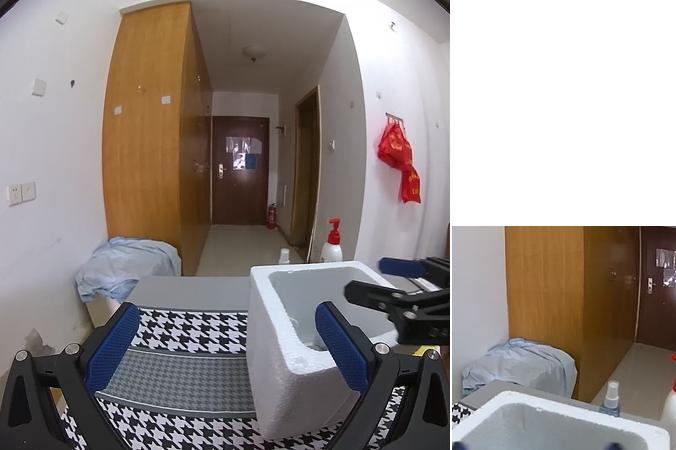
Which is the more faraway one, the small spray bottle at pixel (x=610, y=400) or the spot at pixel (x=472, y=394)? The spot at pixel (x=472, y=394) is further.
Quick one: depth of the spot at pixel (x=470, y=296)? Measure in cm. Around 129 cm.
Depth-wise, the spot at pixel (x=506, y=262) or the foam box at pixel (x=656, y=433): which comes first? The foam box at pixel (x=656, y=433), by the look of it.
